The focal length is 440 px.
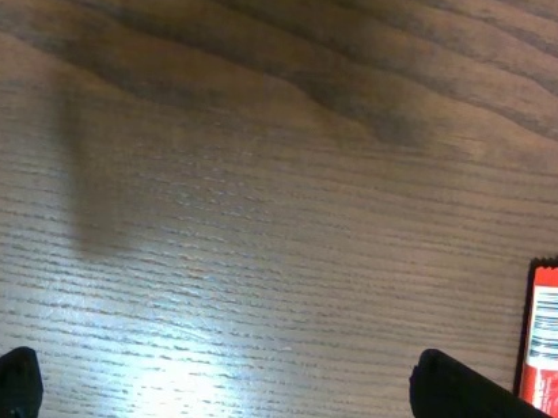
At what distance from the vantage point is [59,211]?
0.141m

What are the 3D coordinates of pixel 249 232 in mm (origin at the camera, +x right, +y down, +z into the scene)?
(-11, 9, 158)

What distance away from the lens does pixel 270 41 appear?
0.484 ft

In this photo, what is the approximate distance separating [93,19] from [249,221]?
83 millimetres

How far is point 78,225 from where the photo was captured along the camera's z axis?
0.143m

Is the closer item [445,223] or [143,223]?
[143,223]

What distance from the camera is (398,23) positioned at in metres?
0.156

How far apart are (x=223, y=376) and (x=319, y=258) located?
0.058 m

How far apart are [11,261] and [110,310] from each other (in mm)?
38

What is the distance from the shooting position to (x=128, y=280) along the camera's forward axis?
151mm

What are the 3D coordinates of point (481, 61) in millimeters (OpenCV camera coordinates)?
(71, -52, 166)

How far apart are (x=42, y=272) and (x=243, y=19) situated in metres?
0.109

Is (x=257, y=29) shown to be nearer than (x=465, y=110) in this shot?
Yes

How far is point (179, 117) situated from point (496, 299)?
0.469 feet

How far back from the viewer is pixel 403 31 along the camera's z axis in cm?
15.7

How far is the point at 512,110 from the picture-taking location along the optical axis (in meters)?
0.172

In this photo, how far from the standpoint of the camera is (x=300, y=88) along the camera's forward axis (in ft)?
0.501

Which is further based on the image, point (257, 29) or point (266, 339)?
point (266, 339)

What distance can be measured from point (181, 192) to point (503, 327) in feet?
0.465

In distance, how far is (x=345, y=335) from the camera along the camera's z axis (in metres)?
0.175

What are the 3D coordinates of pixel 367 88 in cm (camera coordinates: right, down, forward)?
(3.0, -4.1, 15.8)
